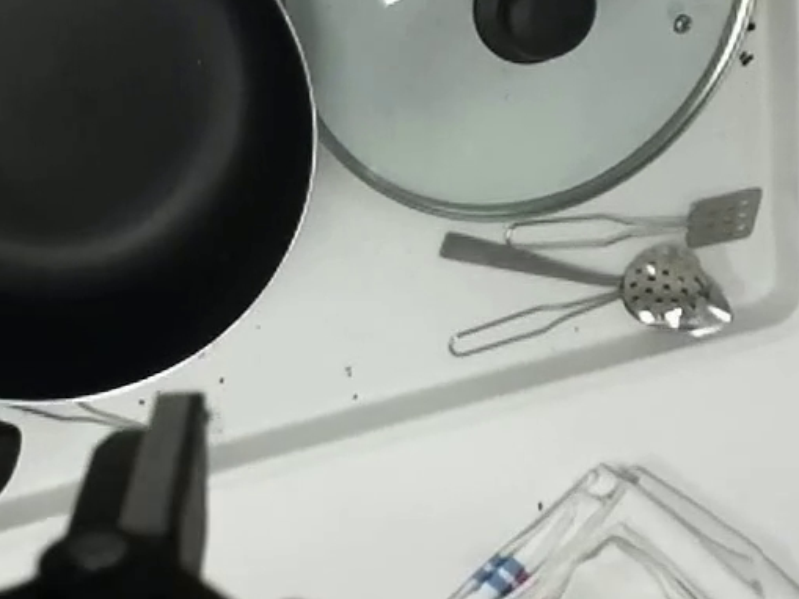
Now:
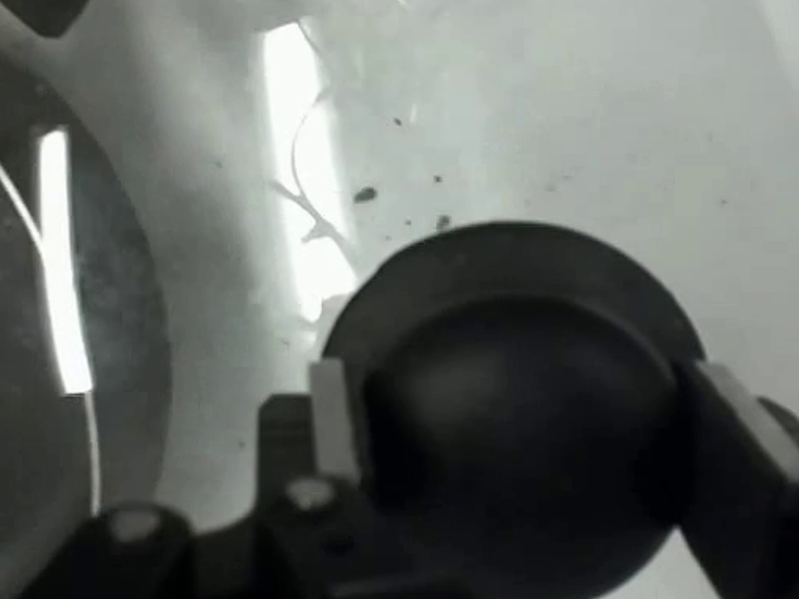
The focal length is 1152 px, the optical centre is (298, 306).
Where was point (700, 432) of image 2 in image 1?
on the gripper
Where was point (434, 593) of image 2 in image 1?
on the gripper
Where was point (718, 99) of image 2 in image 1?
out of view
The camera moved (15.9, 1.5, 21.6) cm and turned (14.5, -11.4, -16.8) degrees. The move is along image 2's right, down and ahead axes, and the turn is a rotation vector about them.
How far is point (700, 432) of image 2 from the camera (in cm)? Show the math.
Same point in image 1: it moves with the camera, so can't triangulate
Estimated depth: about 15.7 cm
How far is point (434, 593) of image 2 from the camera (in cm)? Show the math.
Same point in image 1: it moves with the camera, so can't triangulate
Estimated depth: about 10.2 cm
